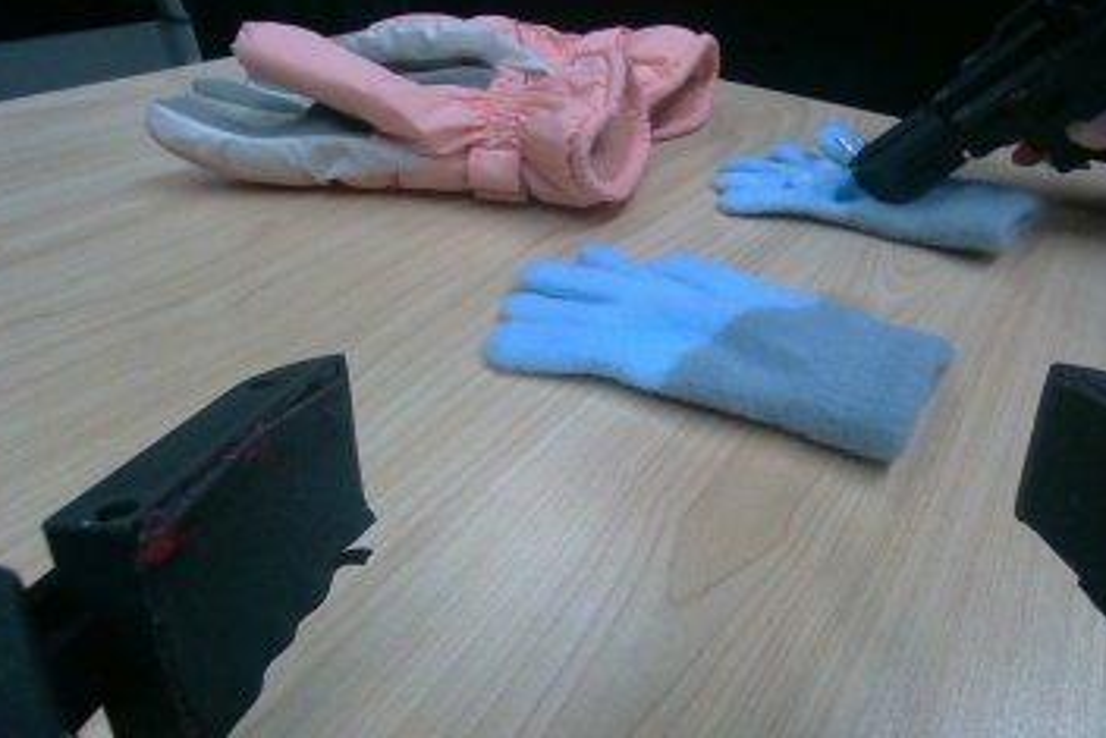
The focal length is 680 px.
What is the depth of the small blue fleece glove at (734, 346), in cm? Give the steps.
Actual span ≈ 12.8 cm
Endpoints: (515, 294), (931, 393)
Span in the image = √((931 - 515)² + (393 - 294)²) = 428 px
Depth = focal length × actual span / span in the image = 680 × 12.8 / 428 = 20.3 cm
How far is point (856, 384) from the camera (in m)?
0.181
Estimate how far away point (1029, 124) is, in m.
0.251
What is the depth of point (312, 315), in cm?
22.4
